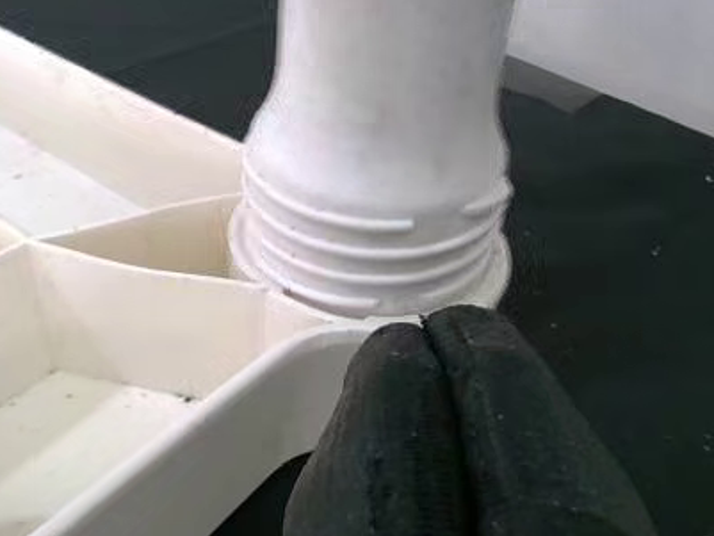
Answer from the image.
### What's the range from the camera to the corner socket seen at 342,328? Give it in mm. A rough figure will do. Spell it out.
One hundred forty-eight millimetres.

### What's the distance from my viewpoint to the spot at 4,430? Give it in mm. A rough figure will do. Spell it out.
One hundred seventy-one millimetres.

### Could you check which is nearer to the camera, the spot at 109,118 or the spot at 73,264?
The spot at 73,264.

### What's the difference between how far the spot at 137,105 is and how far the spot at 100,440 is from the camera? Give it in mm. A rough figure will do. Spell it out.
Forty-eight millimetres.

